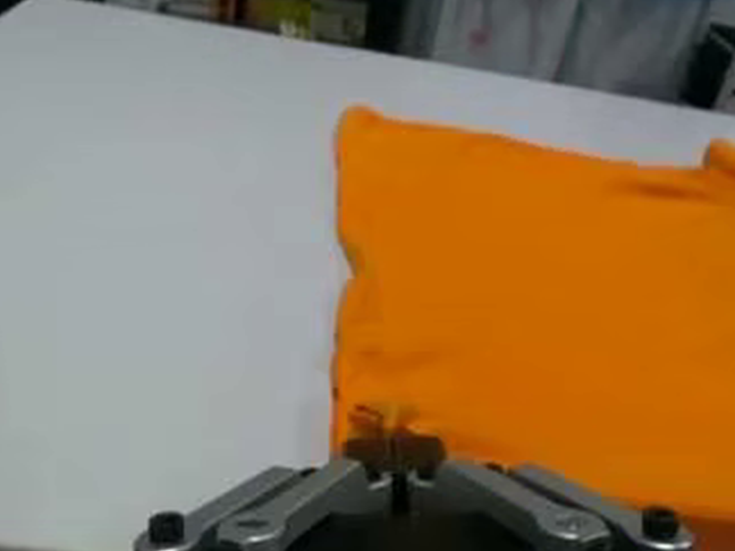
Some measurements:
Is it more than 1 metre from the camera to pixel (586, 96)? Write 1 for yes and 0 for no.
0
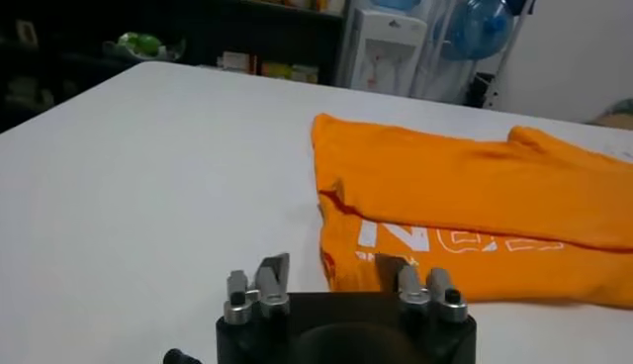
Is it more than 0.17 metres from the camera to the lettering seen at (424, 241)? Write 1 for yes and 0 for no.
1
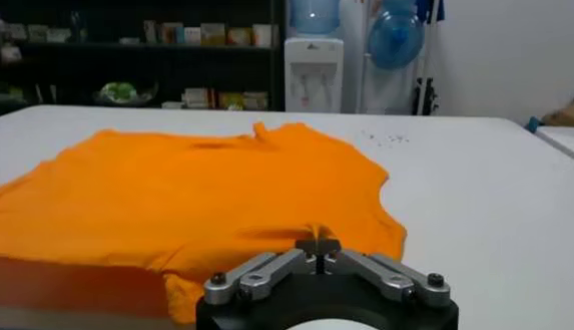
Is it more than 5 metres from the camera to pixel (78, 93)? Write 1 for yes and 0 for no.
0
